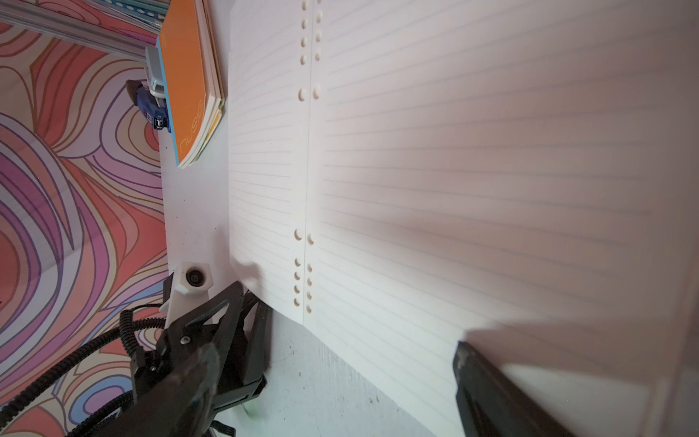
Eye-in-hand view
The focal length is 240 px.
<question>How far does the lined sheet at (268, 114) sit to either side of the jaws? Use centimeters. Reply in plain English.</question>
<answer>The arm's lateral step to align the jaws with the lined sheet at (268, 114) is 6 centimeters left.</answer>
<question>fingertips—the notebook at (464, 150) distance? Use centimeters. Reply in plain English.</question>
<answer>Measured at the fingertips, my distance to the notebook at (464, 150) is 9 centimeters.</answer>
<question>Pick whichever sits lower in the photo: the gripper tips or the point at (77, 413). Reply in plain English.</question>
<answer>The point at (77, 413) is lower in the photo.</answer>
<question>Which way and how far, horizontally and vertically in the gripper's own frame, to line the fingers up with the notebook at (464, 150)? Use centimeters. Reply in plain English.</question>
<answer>The sideways and vertical offset from the gripper's axis to the notebook at (464, 150) is 5 centimeters right and 7 centimeters up.</answer>
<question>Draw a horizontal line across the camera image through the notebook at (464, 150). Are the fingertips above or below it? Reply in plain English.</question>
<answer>In the camera image, the fingertips are below the notebook at (464, 150).</answer>
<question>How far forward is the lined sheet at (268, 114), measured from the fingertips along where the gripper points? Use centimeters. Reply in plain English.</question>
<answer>Looking down the gripper's axis, the fingertips are behind the lined sheet at (268, 114) by 15 centimeters.</answer>
